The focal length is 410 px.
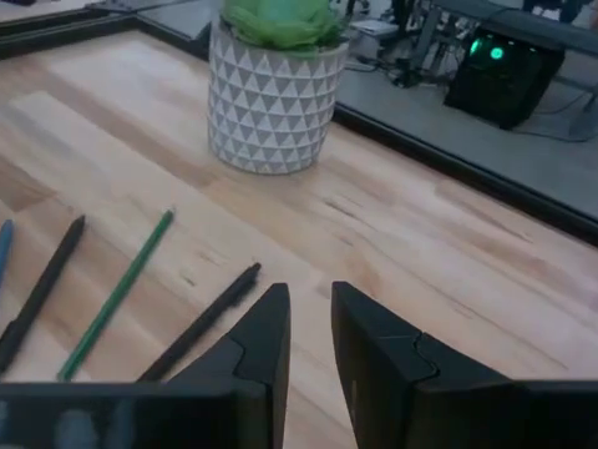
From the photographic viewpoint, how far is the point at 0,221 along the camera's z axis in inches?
12.54

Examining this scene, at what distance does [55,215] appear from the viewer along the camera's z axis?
0.34 meters

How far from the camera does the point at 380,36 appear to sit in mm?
3275

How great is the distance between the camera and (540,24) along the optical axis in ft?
8.06

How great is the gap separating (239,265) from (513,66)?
9.057 feet

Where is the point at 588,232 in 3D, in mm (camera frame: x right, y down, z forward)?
(295, 8, 431)

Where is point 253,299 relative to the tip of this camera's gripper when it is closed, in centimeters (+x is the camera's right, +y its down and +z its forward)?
(-3.8, 3.9, 19.8)

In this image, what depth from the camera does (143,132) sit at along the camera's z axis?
17.66 inches

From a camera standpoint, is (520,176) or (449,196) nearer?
(449,196)

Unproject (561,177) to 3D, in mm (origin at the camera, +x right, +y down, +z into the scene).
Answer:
(1440, -258, 2315)

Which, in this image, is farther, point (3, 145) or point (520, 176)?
point (520, 176)

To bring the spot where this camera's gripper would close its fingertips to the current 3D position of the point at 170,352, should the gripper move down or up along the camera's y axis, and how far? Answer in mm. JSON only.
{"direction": "down", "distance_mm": 64}

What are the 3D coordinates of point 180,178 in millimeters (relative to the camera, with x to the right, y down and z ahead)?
(-120, -46, 399)

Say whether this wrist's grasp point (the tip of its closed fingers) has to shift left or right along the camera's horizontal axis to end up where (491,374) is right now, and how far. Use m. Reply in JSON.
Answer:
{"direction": "right", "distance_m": 0.026}

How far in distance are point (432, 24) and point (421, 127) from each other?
3.165 ft

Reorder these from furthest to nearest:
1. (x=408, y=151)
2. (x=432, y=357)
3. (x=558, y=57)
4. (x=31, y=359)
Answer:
(x=558, y=57), (x=408, y=151), (x=31, y=359), (x=432, y=357)

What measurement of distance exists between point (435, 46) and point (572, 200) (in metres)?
1.69

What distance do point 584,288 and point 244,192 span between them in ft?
1.07

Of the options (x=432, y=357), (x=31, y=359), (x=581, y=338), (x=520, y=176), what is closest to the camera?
(x=432, y=357)

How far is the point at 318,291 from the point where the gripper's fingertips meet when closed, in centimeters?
21.9

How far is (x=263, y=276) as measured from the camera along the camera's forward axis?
1.070ft

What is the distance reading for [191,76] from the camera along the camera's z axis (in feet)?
1.88

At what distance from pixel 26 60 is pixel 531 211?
26.20 inches

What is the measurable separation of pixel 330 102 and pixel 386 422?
0.37m

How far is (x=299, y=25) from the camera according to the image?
0.33 metres

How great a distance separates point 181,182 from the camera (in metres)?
0.40
